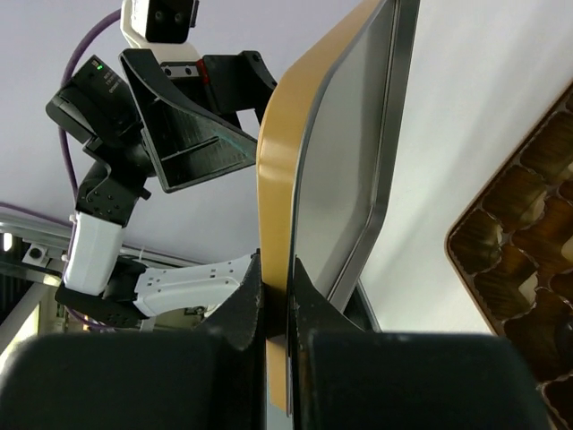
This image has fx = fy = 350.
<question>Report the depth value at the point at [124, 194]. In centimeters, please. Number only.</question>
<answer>37.3</answer>
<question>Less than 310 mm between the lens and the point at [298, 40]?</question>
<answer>No.</answer>
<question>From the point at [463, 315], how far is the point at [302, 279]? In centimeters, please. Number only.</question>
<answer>27.9</answer>
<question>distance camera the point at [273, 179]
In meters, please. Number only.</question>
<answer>0.094</answer>
